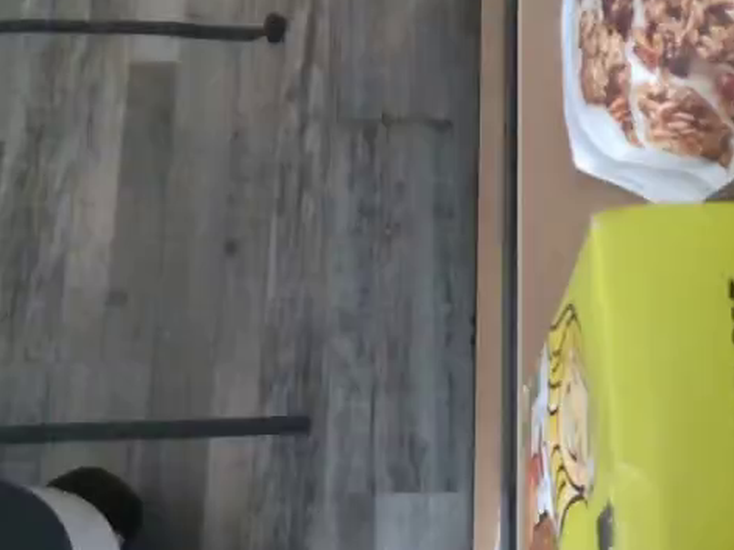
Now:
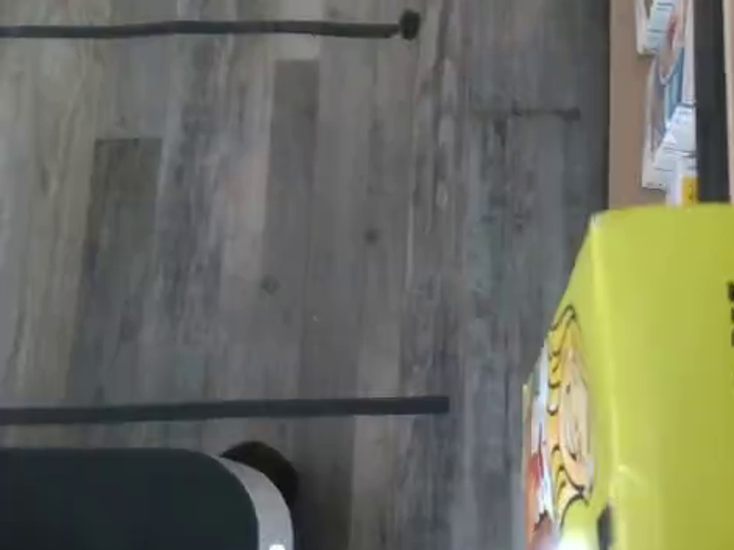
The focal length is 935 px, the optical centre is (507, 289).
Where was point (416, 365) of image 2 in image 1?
[277, 383]
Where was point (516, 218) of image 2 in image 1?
[385, 231]
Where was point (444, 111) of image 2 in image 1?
[311, 118]
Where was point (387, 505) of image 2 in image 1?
[242, 532]
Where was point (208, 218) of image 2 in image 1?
[51, 228]
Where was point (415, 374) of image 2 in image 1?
[275, 393]
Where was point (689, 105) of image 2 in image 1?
hidden
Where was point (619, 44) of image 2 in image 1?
[487, 54]
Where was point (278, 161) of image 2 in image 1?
[130, 167]
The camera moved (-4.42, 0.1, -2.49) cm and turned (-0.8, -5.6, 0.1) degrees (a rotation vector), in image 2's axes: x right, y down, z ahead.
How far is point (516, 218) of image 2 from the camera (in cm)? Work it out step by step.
In image 1: (385, 231)
Lens distortion: small
With the camera's turn undone = (385, 231) rotated by (0.8, 5.6, -0.1) degrees = (477, 219)
Disparity in x = 477 - 516 = -39 px
Pixels from centre = 477 - 507 = -30 px
Depth = (focal length × move right - pixels from centre × move ahead) / disparity = (935 × (-4.42) - (-30) × (-2.49)) / (-39) = (-4132.7 - 74.7) / (-39) = -4207.4 / (-39) = 107.9 cm
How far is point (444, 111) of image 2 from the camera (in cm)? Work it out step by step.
In image 1: (311, 118)
Lens distortion: small
With the camera's turn undone = (311, 118) rotated by (0.8, 5.6, -0.1) degrees = (404, 107)
Disparity in x = 404 - 444 = -40 px
Pixels from centre = 404 - 507 = -103 px
Depth = (focal length × move right - pixels from centre × move ahead) / disparity = (935 × (-4.42) - (-103) × (-2.49)) / (-40) = (-4132.7 - 256.47) / (-40) = -4389.17 / (-40) = 109.7 cm
